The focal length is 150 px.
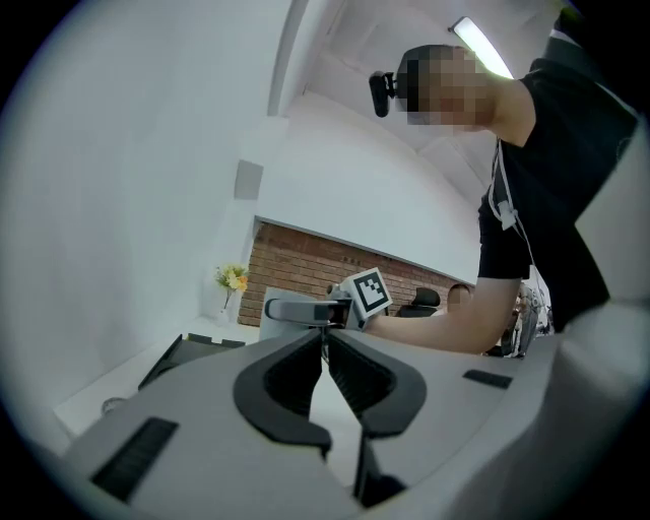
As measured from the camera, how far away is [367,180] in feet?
3.932

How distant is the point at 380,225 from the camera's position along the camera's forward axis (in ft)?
3.898

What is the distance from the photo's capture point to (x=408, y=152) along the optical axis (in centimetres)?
153.5

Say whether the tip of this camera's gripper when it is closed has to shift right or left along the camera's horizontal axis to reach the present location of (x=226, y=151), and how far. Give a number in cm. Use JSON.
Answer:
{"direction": "left", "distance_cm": 41.4}

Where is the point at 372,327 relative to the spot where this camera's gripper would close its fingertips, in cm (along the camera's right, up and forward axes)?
(7.3, -6.4, 13.3)

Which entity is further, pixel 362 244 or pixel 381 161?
pixel 381 161

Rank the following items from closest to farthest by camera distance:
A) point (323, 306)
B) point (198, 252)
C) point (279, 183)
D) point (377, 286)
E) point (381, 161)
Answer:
point (323, 306) < point (377, 286) < point (198, 252) < point (279, 183) < point (381, 161)

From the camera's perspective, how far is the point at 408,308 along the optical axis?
118.7 cm

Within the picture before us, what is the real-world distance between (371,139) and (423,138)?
81.0 cm

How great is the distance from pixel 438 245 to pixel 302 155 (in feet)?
5.349

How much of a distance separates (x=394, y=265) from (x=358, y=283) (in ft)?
4.218

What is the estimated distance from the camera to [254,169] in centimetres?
69.5

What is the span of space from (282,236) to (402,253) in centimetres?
99.6

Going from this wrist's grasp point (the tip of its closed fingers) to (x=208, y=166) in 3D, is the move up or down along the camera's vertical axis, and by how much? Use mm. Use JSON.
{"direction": "up", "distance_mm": 381}

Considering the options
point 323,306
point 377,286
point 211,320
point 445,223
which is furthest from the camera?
point 445,223

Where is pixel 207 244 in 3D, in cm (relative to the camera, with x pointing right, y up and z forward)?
(-55.2, 6.9, 62.2)

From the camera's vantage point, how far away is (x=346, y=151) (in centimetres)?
116.3

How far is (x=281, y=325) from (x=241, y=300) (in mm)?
865

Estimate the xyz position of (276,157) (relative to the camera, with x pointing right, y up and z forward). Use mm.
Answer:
(-336, 710, 938)

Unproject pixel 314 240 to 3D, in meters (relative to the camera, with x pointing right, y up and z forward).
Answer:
(-0.075, 0.136, 1.106)

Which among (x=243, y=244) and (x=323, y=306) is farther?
(x=243, y=244)

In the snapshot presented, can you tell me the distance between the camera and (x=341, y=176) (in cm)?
111.1

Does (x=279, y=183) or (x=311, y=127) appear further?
(x=311, y=127)

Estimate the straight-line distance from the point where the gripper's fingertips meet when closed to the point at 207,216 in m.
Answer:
0.711

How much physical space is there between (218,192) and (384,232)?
1147 mm

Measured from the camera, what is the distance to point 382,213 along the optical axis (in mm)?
1212

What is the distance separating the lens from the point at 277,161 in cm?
94.0
